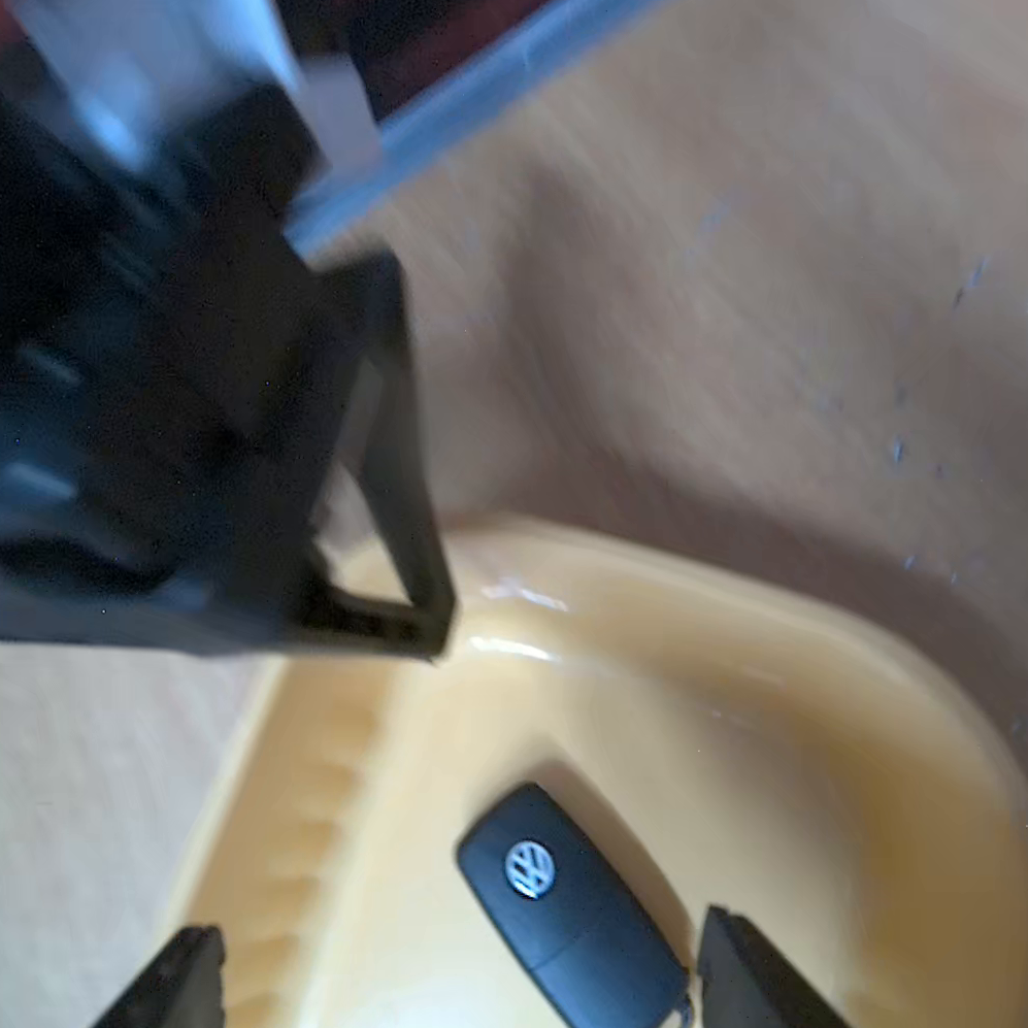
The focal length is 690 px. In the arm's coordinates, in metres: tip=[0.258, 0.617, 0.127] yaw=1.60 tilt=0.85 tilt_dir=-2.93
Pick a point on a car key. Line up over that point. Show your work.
Car key: pixel (576, 921)
Where the gripper would land: (519, 910)
Offset right in the picture: about 0.014 m
Offset up in the picture: about -0.002 m
Picture right, in the arm's axes = (cos(yaw), sin(yaw)) = (cos(1.60), sin(1.60)) = (-0.029, 1.000)
Picture up, in the arm's axes = (-sin(yaw), cos(yaw)) = (-1.000, -0.029)
Move = offset right * picture right + offset up * picture up = 0.014 * (-0.029, 1.000) + (-0.002) * (-1.000, -0.029) = (0.002, 0.014) m
Target = tip + move = (0.258, 0.617) + (0.002, 0.014) = (0.260, 0.631) m
Length of the move = sqrt(0.002^2 + 0.014^2) = 0.014 m
Lined up to begin with (within 0.02 m)? 0.014 < 0.02, so yes
